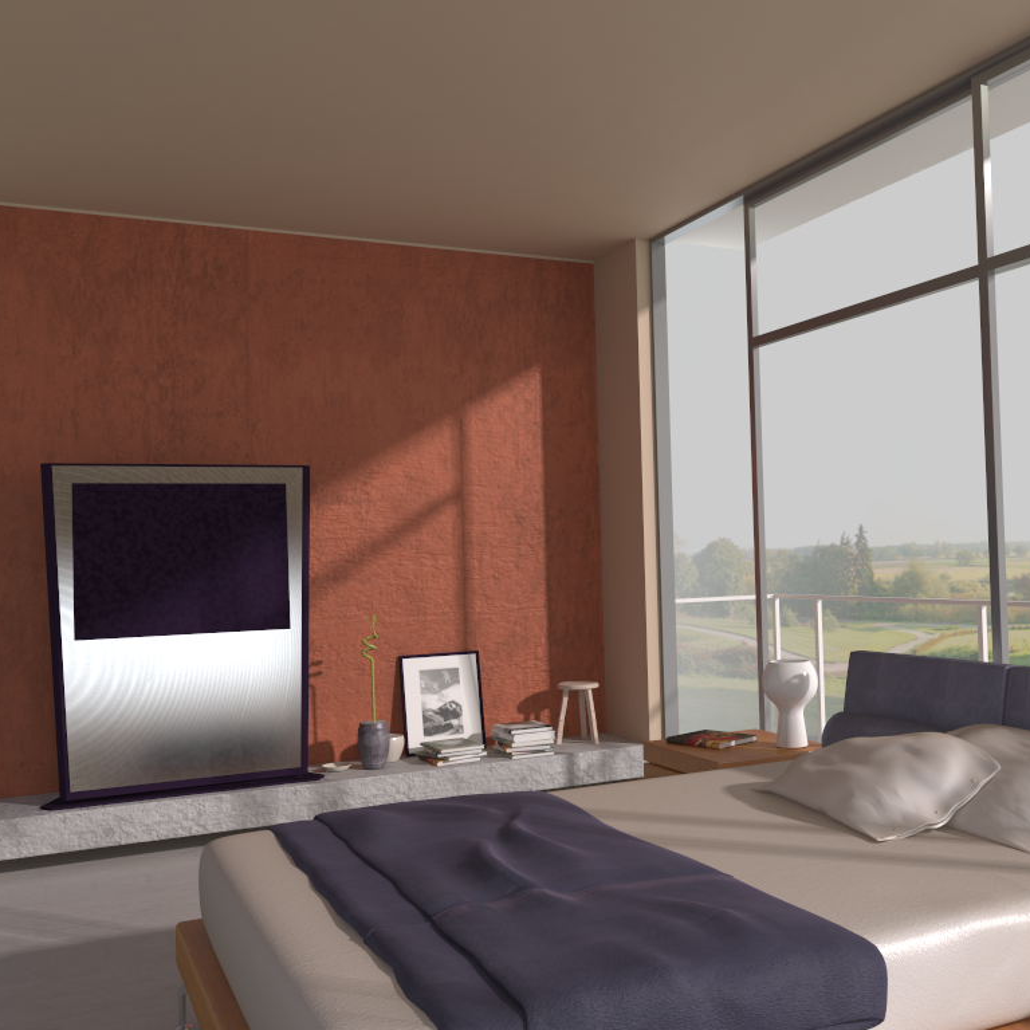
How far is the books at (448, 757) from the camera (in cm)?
641.9
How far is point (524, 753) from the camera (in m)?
6.569
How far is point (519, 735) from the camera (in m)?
6.562
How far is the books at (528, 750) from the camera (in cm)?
658.4
